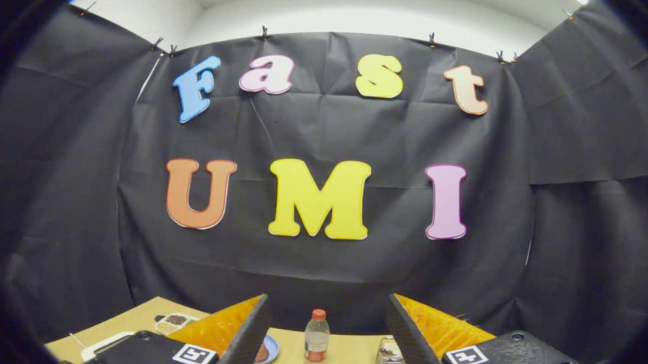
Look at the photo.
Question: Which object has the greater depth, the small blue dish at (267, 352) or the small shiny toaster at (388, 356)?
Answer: Farther: the small blue dish

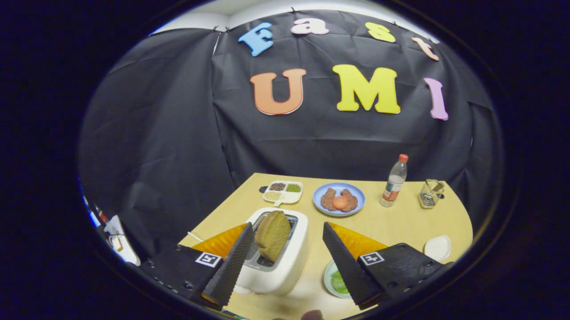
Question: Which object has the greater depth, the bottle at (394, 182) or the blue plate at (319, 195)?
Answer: Farther: the blue plate

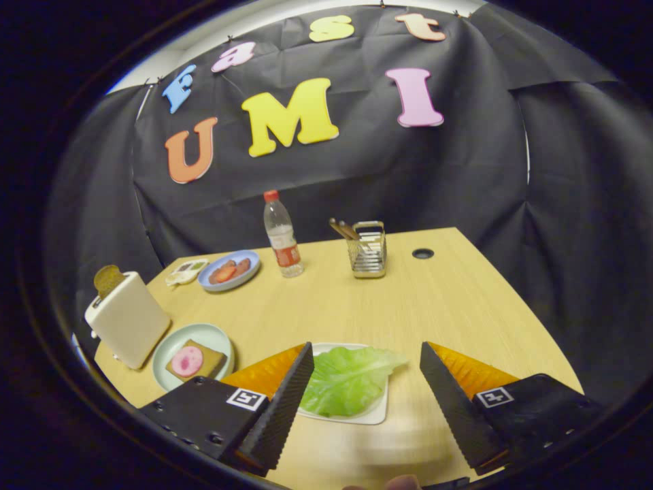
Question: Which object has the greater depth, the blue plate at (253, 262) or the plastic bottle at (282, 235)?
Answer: Farther: the blue plate

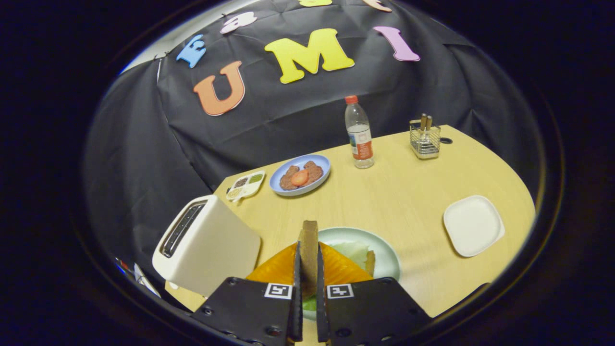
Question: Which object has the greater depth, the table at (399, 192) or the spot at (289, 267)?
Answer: Farther: the table at (399, 192)

